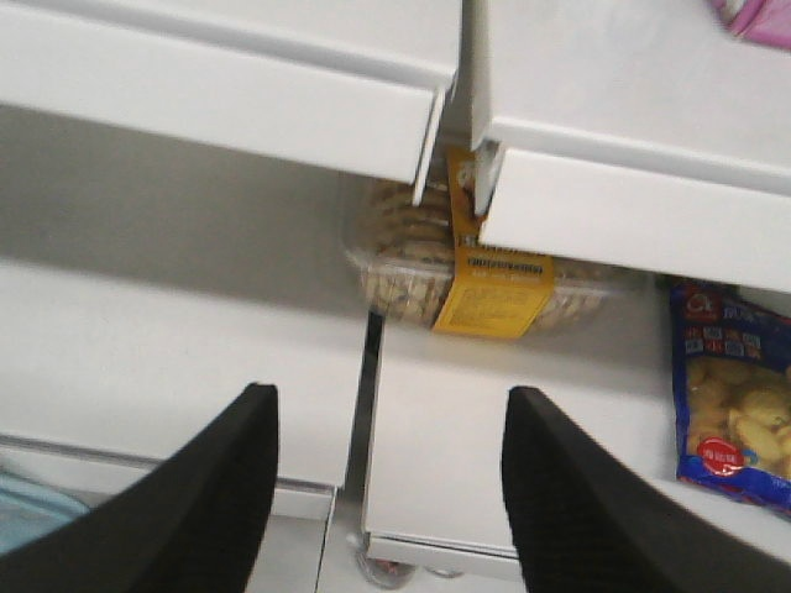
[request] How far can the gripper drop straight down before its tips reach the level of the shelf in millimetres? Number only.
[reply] 287
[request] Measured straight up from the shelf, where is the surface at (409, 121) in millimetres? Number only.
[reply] 286
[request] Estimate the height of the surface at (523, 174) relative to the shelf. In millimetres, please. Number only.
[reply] 291
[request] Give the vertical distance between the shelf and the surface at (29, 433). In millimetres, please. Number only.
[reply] 0
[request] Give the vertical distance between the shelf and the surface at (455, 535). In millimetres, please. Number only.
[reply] 0
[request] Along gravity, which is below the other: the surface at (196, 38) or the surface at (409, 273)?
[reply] surface at (409, 273)
